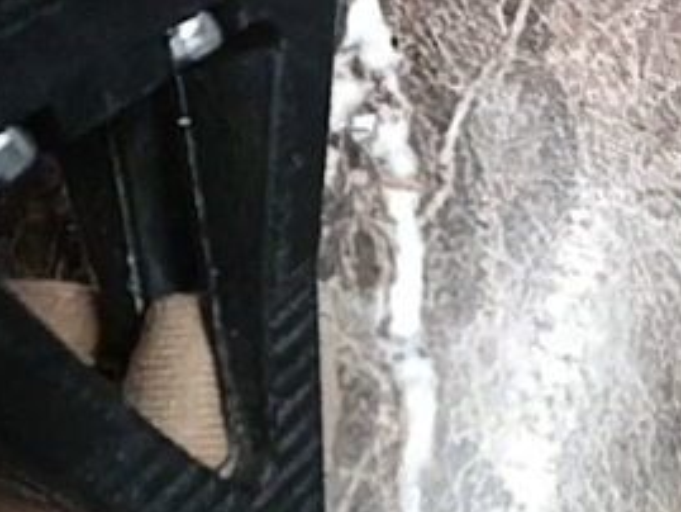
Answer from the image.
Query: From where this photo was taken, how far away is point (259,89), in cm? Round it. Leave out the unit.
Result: 9
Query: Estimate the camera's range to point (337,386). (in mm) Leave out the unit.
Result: 129
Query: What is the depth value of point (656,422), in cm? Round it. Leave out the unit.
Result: 13
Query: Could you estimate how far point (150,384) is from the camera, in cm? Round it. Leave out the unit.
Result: 9
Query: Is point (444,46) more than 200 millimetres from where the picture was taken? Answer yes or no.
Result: no
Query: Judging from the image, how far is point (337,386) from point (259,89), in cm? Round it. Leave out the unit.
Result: 6
